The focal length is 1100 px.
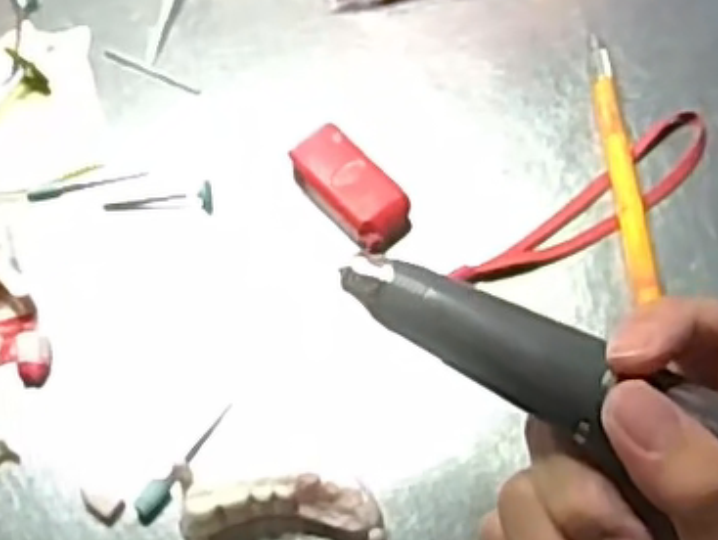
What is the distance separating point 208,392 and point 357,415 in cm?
5.1

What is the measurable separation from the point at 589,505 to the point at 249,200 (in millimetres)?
178

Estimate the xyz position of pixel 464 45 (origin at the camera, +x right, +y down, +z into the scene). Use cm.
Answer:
(4.0, -8.4, 42.8)

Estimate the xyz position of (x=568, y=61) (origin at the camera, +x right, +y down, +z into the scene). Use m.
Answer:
(0.078, -0.077, 0.418)

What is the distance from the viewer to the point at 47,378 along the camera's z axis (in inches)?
14.41

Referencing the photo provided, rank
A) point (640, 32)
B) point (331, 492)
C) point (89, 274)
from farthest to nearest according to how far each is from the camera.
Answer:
point (640, 32)
point (89, 274)
point (331, 492)

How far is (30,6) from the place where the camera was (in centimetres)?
44.2

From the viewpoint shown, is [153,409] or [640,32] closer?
[153,409]

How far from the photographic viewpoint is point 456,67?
42.3 cm

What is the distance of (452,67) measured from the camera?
423 mm

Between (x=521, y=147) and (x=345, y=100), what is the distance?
0.223 ft

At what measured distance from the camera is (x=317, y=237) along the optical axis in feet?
1.287

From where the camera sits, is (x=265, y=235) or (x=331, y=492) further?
(x=265, y=235)

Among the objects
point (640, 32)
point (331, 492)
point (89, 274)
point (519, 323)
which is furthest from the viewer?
point (640, 32)

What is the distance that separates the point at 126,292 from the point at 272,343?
0.178ft

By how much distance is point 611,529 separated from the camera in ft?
0.895

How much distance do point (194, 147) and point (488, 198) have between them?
10.8cm

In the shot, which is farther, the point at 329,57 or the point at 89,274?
the point at 329,57

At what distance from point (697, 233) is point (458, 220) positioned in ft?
0.269

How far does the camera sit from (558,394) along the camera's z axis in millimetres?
276

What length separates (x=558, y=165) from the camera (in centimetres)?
39.6

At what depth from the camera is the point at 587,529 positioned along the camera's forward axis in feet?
0.904

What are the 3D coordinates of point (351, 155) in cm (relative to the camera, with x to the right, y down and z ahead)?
(-0.3, -3.9, 38.4)
